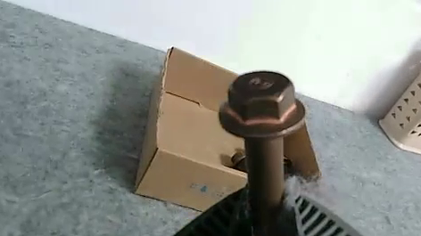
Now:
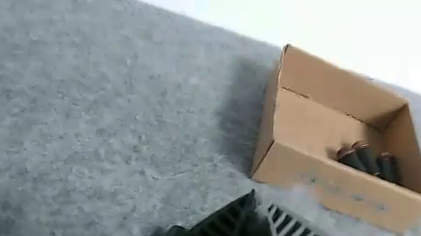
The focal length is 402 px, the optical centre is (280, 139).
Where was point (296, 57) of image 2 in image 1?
[182, 60]
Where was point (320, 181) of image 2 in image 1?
[212, 189]
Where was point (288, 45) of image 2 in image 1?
[173, 49]
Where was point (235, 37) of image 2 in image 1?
[115, 41]
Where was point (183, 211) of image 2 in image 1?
out of view
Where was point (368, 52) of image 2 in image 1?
[260, 58]
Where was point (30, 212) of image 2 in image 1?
out of view
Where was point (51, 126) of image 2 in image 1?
out of view
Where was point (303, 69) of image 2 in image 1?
[191, 73]
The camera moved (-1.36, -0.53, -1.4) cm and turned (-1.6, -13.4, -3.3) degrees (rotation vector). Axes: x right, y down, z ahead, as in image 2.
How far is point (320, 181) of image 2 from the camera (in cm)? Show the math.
In image 1: (212, 189)
Lens distortion: small
With the camera's turn undone = (212, 189) rotated by (1.6, 13.4, 3.3) degrees = (304, 176)
Shift in x = 304 − 320 = -16 px
Pixels from centre = 304 − 280 = 24 px
Depth = (focal length × move right − pixels from centre × move ahead) ÷ shift = (402 × (-1.36) − 24 × (-1.4)) ÷ (-16) = (-546.72 − (-33.6)) ÷ (-16) = -513.12 ÷ (-16) = 32.1 cm
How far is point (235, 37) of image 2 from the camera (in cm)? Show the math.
In image 1: (115, 41)
Lens distortion: small
With the camera's turn undone = (115, 41) rotated by (1.6, 13.4, 3.3) degrees = (222, 29)
Shift in x = 222 − 235 = -13 px
Pixels from centre = 222 − 280 = -58 px
Depth = (focal length × move right − pixels from centre × move ahead) ÷ shift = (402 × (-1.36) − (-58) × (-1.4)) ÷ (-13) = (-546.72 − 81.2) ÷ (-13) = -627.92 ÷ (-13) = 48.3 cm
